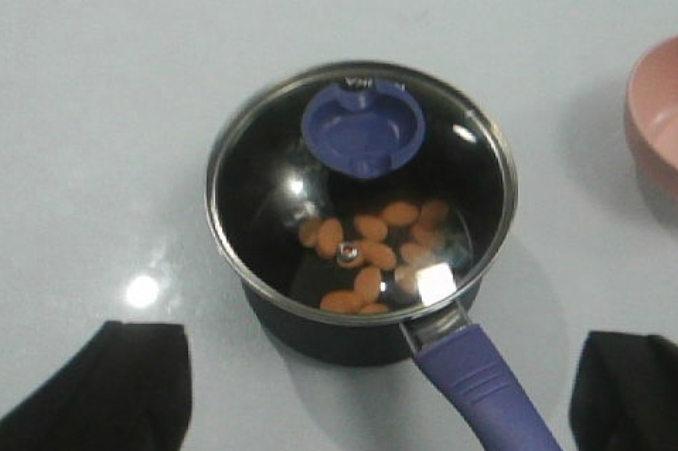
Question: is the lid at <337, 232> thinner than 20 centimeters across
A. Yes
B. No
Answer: A. Yes

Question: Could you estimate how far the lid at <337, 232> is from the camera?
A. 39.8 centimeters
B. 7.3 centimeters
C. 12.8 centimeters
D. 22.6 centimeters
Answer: A. 39.8 centimeters

